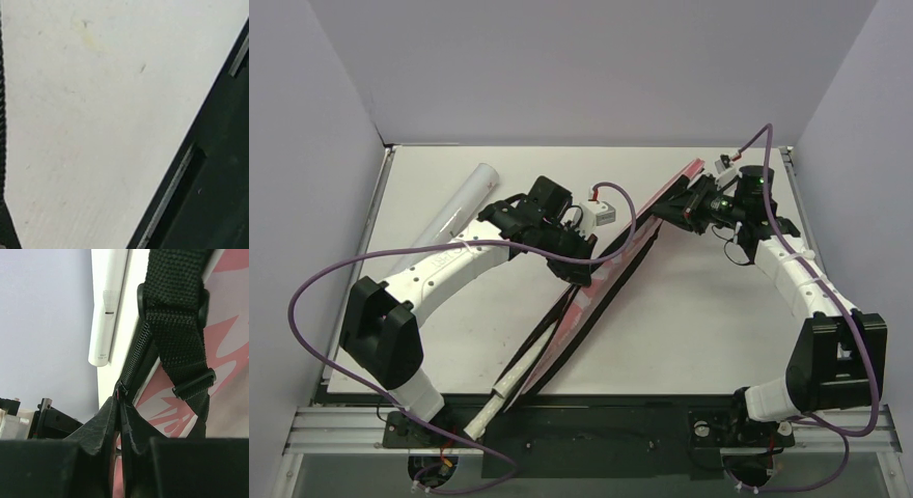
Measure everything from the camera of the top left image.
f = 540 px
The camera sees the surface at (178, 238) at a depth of 39.6 centimetres.
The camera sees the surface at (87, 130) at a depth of 34.1 centimetres.
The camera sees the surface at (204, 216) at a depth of 40.7 centimetres.
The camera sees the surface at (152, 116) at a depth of 37.0 centimetres.
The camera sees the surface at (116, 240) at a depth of 36.3 centimetres.
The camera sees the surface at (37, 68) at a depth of 31.6 centimetres.
